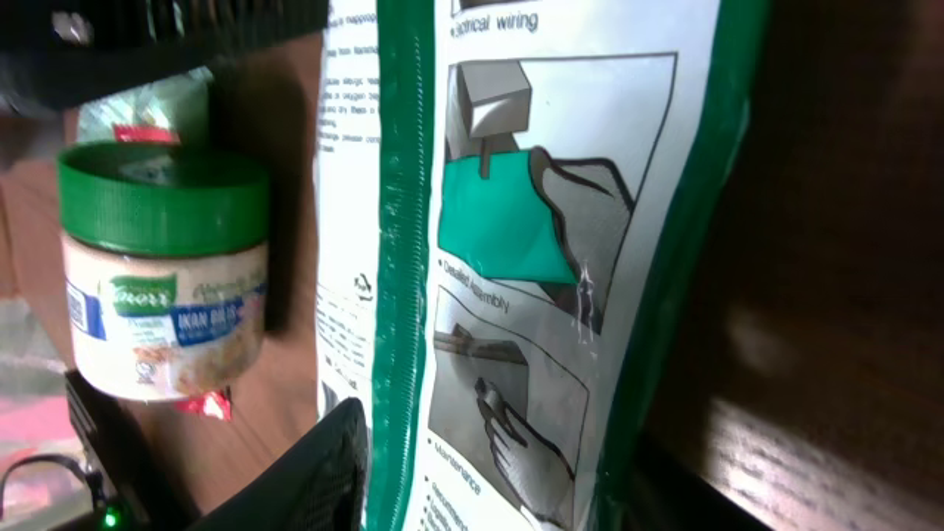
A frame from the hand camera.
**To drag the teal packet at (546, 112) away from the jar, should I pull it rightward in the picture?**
yes

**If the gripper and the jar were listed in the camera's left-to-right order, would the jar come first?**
yes

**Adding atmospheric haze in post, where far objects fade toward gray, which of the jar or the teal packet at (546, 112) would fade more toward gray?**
the jar

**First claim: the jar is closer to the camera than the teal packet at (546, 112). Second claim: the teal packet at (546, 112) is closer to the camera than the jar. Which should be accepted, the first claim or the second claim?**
the second claim

